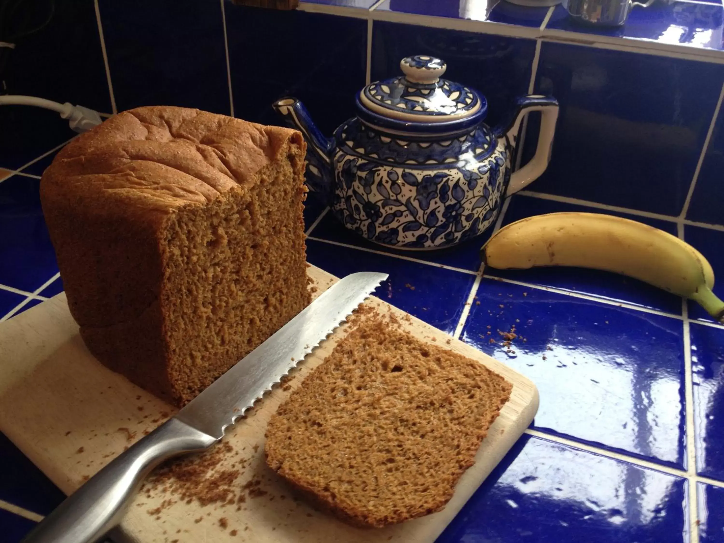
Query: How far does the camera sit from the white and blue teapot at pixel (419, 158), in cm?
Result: 73.8 cm
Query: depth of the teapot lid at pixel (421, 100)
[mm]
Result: 740 mm
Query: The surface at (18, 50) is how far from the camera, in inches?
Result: 37.3 in
